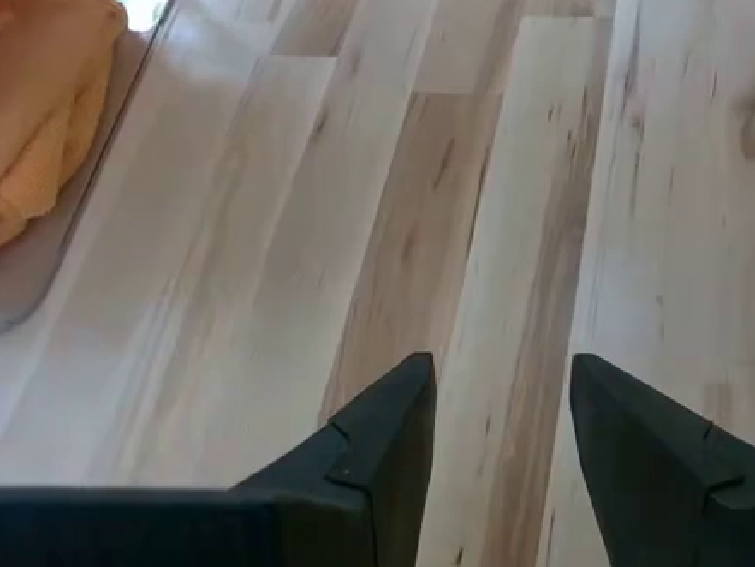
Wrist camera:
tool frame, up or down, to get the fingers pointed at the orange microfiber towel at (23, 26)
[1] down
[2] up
2

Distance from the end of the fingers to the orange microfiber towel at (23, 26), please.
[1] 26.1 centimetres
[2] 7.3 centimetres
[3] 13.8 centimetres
1

